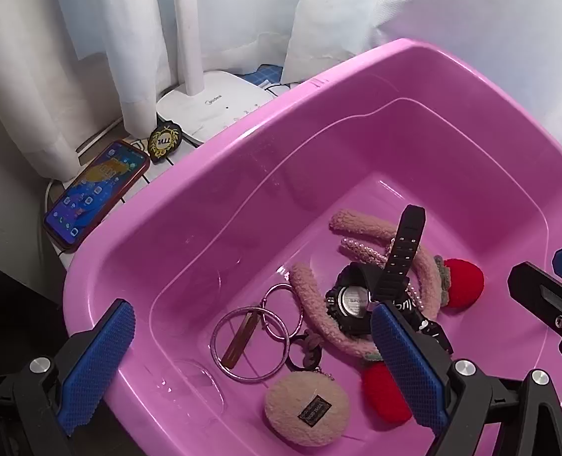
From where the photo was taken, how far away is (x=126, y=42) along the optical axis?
0.24 metres

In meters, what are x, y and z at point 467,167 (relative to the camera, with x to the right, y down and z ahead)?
(0.203, -0.063, 0.283)

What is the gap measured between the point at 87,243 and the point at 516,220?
374mm

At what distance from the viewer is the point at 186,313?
215 millimetres

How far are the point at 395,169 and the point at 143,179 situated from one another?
12.35 inches

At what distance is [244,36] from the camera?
1.264ft

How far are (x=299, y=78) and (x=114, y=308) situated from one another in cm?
42.2

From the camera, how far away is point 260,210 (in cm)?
21.1

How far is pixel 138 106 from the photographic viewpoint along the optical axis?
1.082ft

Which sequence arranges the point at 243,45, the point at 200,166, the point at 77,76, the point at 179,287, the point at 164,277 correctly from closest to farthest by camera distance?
the point at 200,166 < the point at 164,277 < the point at 179,287 < the point at 77,76 < the point at 243,45

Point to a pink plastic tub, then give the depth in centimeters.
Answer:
(204,184), 14.3 centimeters

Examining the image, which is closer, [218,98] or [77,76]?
[77,76]

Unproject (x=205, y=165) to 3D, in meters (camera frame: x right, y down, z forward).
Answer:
(-0.035, -0.029, 0.137)

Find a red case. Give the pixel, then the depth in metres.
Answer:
(94, 194), 0.324 metres

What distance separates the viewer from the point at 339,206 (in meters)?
0.35

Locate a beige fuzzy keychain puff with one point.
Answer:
(306,408)

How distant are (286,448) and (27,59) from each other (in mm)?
463

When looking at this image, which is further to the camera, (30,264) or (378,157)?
(30,264)

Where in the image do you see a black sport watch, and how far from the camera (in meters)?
[358,298], 0.267 meters

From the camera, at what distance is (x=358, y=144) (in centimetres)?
28.0

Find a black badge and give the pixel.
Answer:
(162, 141)

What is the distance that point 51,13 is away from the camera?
0.665 feet
